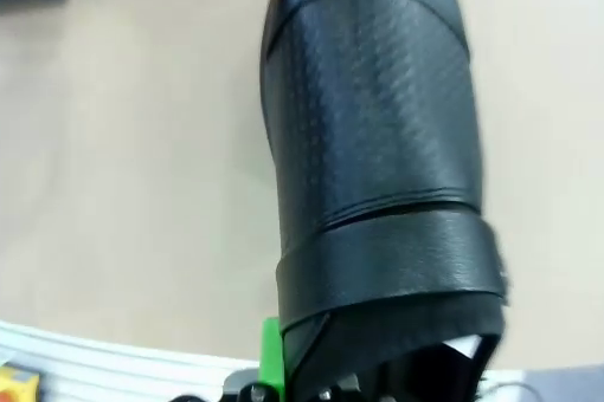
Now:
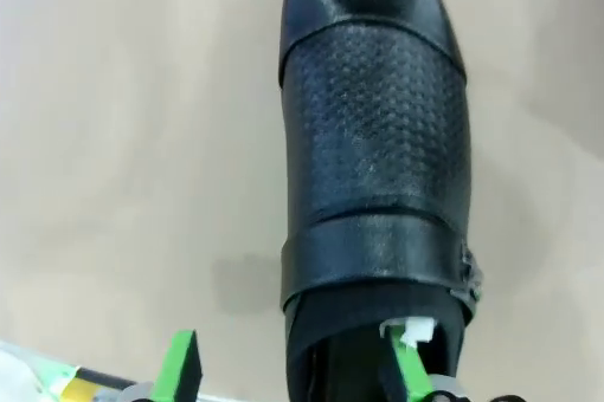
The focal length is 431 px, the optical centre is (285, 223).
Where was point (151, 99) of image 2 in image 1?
[54, 166]
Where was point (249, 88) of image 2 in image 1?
[98, 161]
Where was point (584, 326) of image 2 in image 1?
hidden
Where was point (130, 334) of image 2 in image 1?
[35, 297]
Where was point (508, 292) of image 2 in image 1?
[235, 266]
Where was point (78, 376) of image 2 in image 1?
[3, 366]
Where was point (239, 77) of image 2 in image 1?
[94, 156]
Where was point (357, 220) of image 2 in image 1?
moved
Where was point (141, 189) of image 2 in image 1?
[46, 212]
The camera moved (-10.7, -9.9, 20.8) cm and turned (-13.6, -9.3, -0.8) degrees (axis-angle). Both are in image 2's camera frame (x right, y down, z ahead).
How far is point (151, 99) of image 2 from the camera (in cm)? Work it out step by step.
In image 1: (54, 166)
Lens distortion: too large to triangulate
Depth by eye: about 21.7 cm
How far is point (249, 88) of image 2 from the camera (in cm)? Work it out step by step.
In image 1: (98, 161)
Lens distortion: too large to triangulate
Depth by eye: about 20.9 cm
